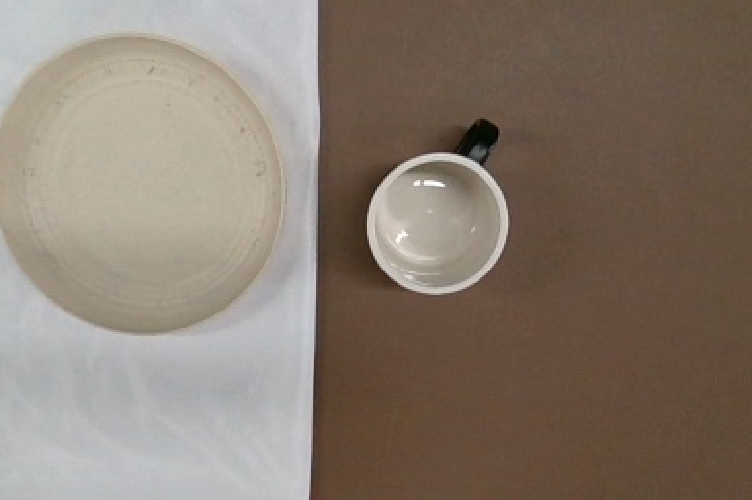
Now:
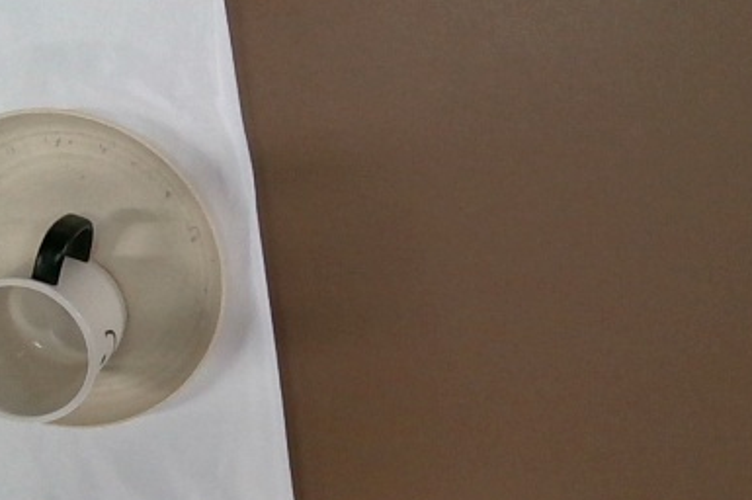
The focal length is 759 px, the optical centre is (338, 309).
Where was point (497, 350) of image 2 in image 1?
[518, 314]
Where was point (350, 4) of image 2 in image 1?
out of view
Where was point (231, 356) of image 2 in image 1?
[275, 288]
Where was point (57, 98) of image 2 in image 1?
[157, 31]
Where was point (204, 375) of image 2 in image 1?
[247, 304]
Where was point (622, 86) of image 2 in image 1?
[657, 86]
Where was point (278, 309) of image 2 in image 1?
[324, 250]
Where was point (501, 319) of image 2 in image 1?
[525, 285]
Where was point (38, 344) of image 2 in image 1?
[100, 254]
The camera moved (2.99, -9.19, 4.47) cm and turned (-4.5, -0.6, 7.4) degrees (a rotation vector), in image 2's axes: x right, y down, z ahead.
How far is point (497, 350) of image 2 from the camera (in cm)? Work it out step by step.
Match in image 1: (518, 314)
Lens distortion: small
Corrected for the turn = (518, 314) rotated by (4.5, 0.6, -7.4) degrees = (522, 230)
Parallax in y = 230 - 350 = -120 px
Pixels from centre = 230 - 309 = -79 px
Depth = (focal length · move down - pixels from centre · move ahead) / parallax = (759 · (-9.19) - (-79) · 4.47) / (-120) = (-6975.21 - (-353.13)) / (-120) = -6622.08 / (-120) = 55.2 cm
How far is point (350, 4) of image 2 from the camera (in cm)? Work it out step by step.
Match in image 1: out of view, so can't triangulate
Depth by eye ≈ 48.5 cm
